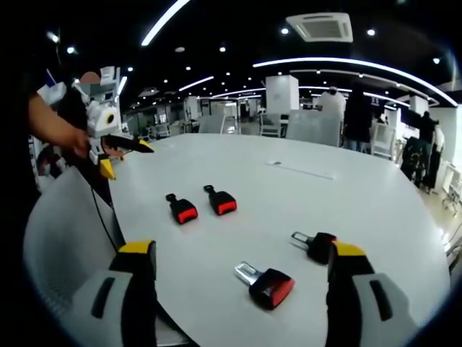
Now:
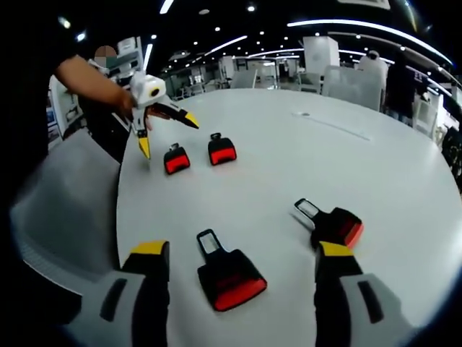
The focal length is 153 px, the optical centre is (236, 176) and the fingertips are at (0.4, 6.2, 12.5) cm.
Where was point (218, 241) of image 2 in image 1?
[253, 267]
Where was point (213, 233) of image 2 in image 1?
[246, 263]
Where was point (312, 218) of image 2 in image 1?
[305, 242]
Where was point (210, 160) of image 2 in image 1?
[214, 210]
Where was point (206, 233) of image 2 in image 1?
[241, 264]
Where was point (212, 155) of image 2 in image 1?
[218, 207]
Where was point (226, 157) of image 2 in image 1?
[229, 209]
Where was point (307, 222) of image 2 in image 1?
[303, 245]
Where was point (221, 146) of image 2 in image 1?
[223, 199]
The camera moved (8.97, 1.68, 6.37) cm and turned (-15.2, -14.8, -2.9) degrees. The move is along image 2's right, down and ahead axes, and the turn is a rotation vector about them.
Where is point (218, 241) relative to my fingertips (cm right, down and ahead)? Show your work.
Match in image 1: (253, 267)
Lens distortion: large, but it mostly cancels out here
Without the rotation = (253, 267) rotated by (15.2, 14.8, 2.9) degrees = (287, 223)
Shift in x = 287 - 218 = 69 px
Pixels from centre = 287 - 236 = 51 px
Depth = (focal length · move right - pixels from centre · move ahead) / shift = (153 · 8.97 - 51 · 6.37) / 69 = (1372.41 - 324.87) / 69 = 1047.54 / 69 = 15.2 cm
Right of the camera ≈ -1.9 cm
Down from the camera ≈ 6.9 cm
Offset = (right, down, depth) - fingertips = (-1.9, 6.9, 15.2) - (0.4, 6.2, 12.5) = (-2.3, 0.7, 2.7) cm
Between the fingers? no
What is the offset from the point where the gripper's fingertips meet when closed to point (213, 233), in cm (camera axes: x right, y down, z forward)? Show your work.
Match in image 1: (246, 263)
Lens distortion: large, but it mostly cancels out here
Without the rotation = (246, 263) rotated by (15.2, 14.8, 2.9) degrees = (281, 219)
Shift in x = 281 - 213 = 68 px
Pixels from centre = 281 - 236 = 45 px
Depth = (focal length · move right - pixels from centre · move ahead) / shift = (153 · 8.97 - 45 · 6.37) / 68 = (1372.41 - 286.65) / 68 = 1085.76 / 68 = 16.0 cm
Right of the camera ≈ -2.5 cm
Down from the camera ≈ 6.3 cm
Offset = (right, down, depth) - fingertips = (-2.5, 6.3, 16.0) - (0.4, 6.2, 12.5) = (-2.9, 0.1, 3.5) cm
Between the fingers? no
